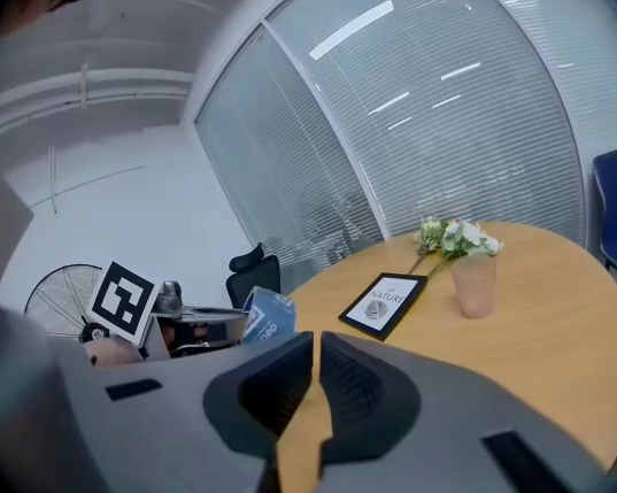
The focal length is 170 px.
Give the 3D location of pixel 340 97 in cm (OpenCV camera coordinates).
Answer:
(15.0, -73.4, 68.4)

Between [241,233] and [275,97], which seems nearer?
[275,97]

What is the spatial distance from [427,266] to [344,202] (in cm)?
59.0

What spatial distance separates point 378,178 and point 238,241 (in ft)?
4.03

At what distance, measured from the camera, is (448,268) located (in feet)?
1.25

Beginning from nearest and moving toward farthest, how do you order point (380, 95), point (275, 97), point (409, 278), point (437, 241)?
point (409, 278) → point (437, 241) → point (380, 95) → point (275, 97)

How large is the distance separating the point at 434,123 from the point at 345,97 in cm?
43.4

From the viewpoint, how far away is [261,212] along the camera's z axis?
129.9cm

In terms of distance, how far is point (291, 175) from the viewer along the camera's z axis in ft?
3.40

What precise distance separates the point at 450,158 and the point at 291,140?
2.759 feet

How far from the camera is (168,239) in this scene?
116.5 cm

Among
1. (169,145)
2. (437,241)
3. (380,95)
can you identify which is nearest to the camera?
(437,241)

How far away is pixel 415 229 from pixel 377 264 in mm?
327

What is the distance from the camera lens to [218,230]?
140.8 cm

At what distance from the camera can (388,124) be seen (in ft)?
2.09

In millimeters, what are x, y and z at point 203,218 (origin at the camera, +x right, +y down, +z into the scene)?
(-896, -235, 1358)

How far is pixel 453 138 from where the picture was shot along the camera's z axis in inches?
20.28

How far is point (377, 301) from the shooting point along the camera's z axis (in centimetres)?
41.0

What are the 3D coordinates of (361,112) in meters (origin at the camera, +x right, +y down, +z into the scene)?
(0.242, -0.635, 0.672)

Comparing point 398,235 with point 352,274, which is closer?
point 352,274

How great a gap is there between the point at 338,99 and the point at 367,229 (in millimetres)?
694

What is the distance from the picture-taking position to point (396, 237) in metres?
0.80

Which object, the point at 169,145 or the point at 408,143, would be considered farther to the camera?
the point at 169,145
